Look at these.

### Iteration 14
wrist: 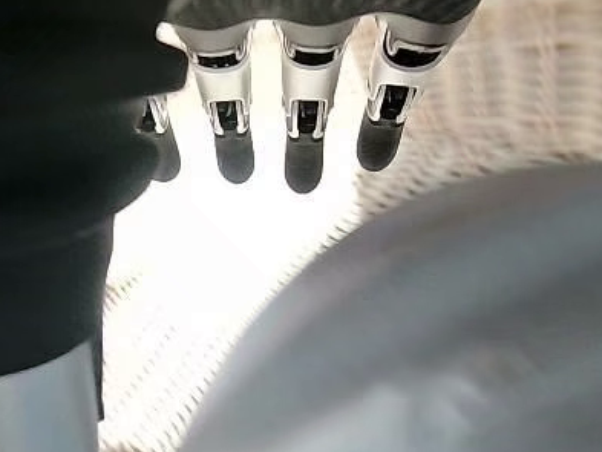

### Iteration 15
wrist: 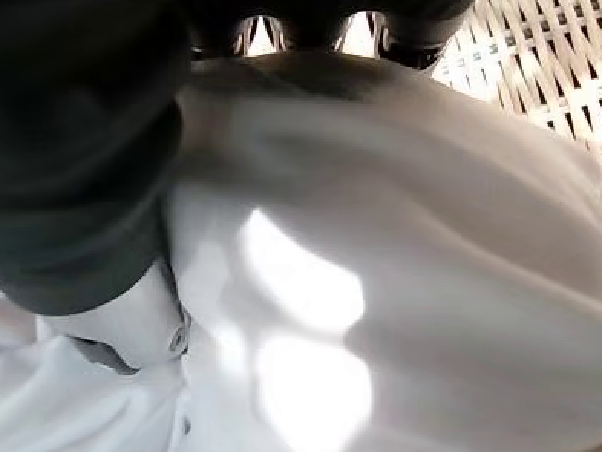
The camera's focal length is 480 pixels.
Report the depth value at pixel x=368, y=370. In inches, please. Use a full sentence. From where the picture was taken, pixel x=368, y=370 is about 3.2 in away.
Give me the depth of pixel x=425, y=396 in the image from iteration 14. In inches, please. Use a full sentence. Measured from the camera, pixel x=425, y=396 in the image from iteration 14 is 5.3 in away.
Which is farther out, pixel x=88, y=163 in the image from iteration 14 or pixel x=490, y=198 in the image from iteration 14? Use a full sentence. Of the pair pixel x=88, y=163 in the image from iteration 14 and pixel x=490, y=198 in the image from iteration 14, the one farther out is pixel x=490, y=198 in the image from iteration 14.
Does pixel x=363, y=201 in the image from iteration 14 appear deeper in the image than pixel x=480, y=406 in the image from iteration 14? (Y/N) Y
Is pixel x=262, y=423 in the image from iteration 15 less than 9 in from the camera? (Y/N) Y
